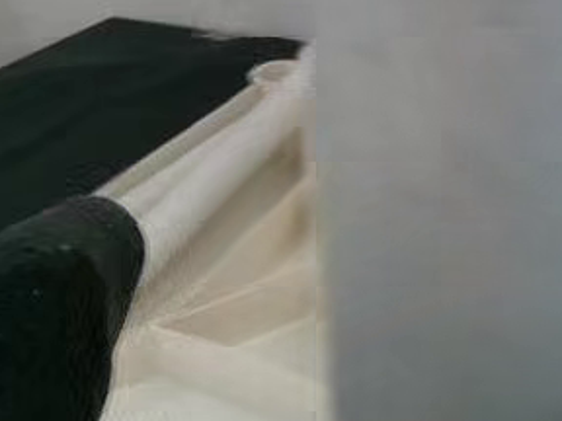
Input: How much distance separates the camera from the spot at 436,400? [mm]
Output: roughly 77 millimetres
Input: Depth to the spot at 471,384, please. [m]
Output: roughly 0.08 metres
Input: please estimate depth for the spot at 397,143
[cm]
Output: roughly 7 centimetres
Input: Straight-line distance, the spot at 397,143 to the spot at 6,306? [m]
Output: roughly 0.04 metres
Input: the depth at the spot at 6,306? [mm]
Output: roughly 72 millimetres
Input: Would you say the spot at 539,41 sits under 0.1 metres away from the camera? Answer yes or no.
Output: yes
